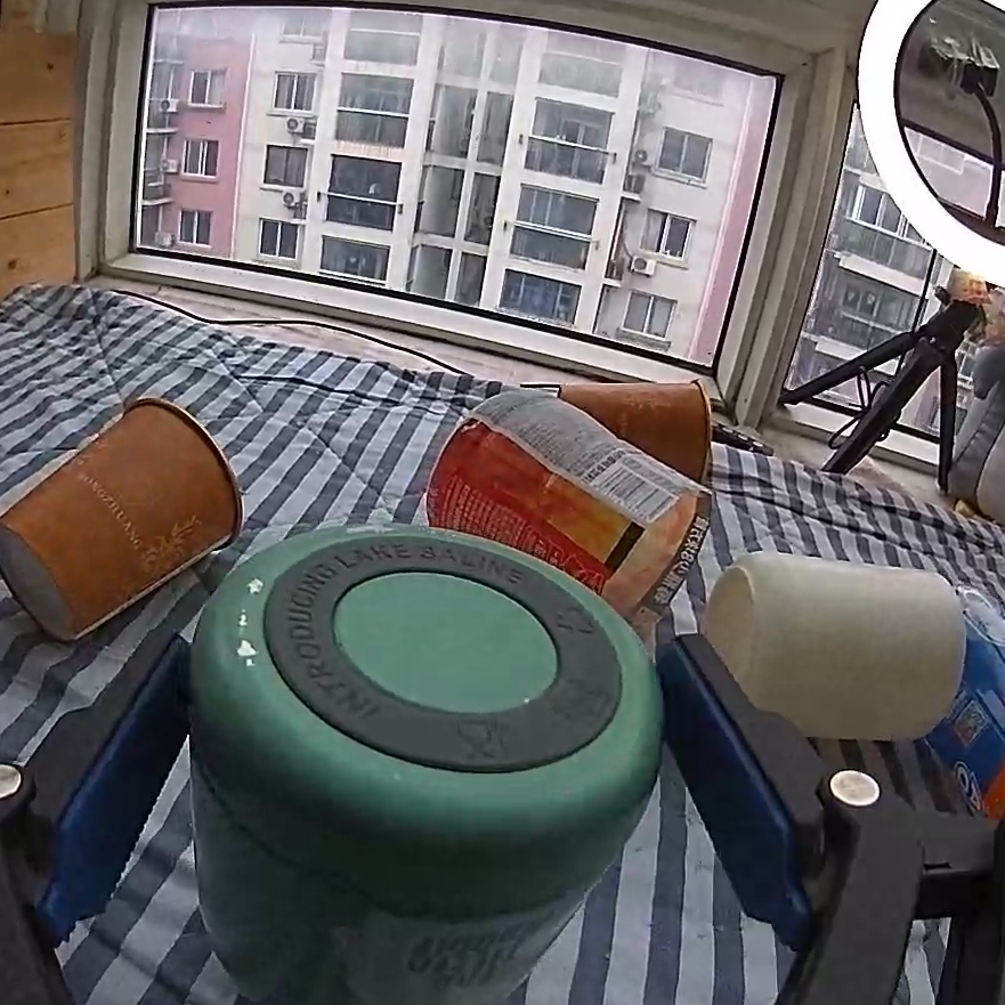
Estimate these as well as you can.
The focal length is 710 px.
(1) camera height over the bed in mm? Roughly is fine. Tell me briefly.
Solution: The lens's height over the bed is 191 millimeters.
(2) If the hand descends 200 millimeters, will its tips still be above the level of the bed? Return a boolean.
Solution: false
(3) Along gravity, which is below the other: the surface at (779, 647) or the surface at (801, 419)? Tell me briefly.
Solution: Of the surface at (779, 647) and the surface at (801, 419), the surface at (801, 419) is lower.
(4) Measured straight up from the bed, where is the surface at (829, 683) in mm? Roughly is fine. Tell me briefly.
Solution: Measured up from the bed, the surface at (829, 683) is at 38 millimeters.
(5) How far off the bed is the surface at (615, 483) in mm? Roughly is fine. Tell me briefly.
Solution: The surface at (615, 483) is 73 millimeters above the bed.
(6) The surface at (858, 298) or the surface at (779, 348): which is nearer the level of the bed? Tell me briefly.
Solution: The one that's lower is the surface at (779, 348).
